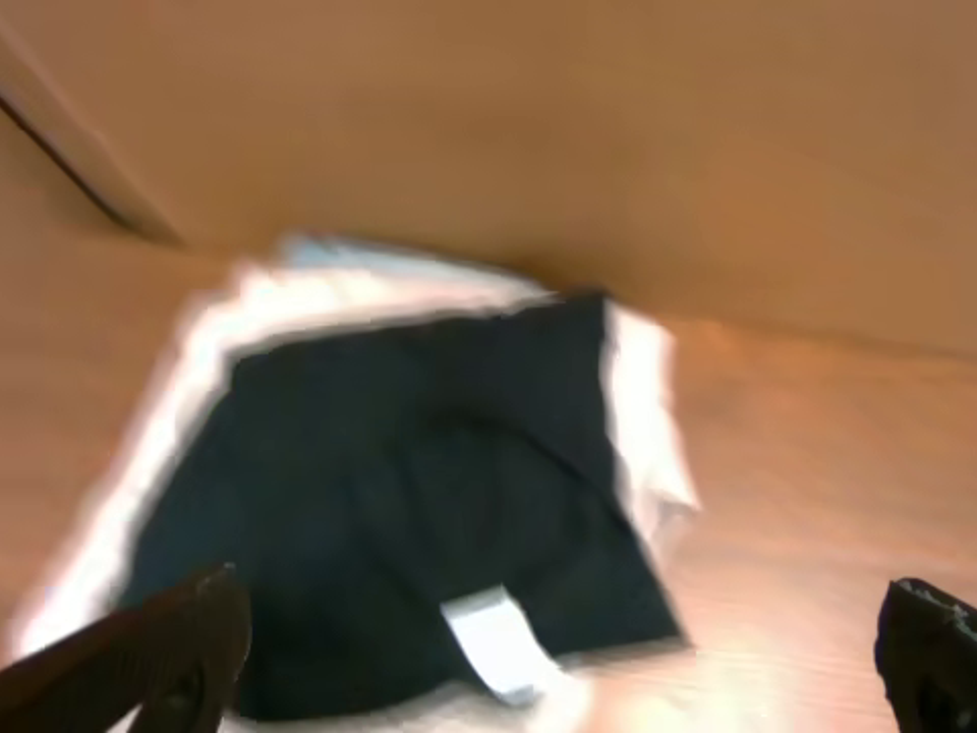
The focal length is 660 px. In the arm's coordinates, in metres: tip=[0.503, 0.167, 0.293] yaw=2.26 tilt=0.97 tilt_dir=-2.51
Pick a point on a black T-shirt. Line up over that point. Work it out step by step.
Black T-shirt: pixel (393, 499)
Spot straight below the gripper: (523, 688)
Gap right in the picture ≈ -0.058 m
Gap up in the picture ≈ 0.070 m
Picture right, in the arm's axes = (cos(yaw), sin(yaw)) = (cos(2.26), sin(2.26)) = (-0.636, 0.772)
Picture up, in the arm's axes = (-sin(yaw), cos(yaw)) = (-0.772, -0.636)
Move = gap right × picture right + gap up × picture up = -0.058 × (-0.636, 0.772) + 0.070 × (-0.772, -0.636) = (-0.017, -0.089) m
Target = tip + move = (0.503, 0.167) + (-0.017, -0.089) = (0.486, 0.078) m
Distance to move = √((-0.017)² + (-0.089)²) = 0.091 m
Lined up already (within 0.02 m)? 0.091 ≥ 0.02, so no
